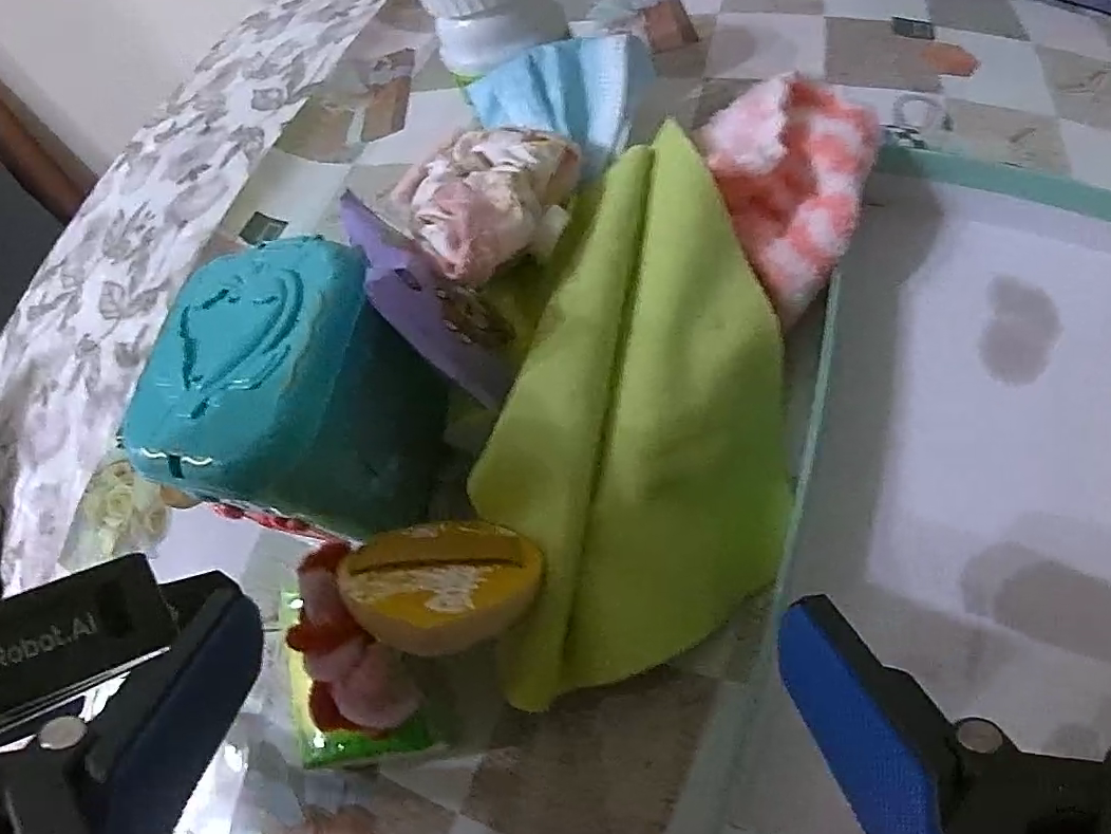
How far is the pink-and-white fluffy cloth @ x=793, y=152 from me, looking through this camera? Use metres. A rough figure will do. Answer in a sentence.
The image puts the pink-and-white fluffy cloth @ x=793, y=152 at a depth of 0.18m.
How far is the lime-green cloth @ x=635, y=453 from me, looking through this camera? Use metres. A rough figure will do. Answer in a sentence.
The image puts the lime-green cloth @ x=635, y=453 at a depth of 0.16m.
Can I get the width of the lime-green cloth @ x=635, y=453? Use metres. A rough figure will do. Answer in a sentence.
To grasp the lime-green cloth @ x=635, y=453, the gripper must open about 0.08m.
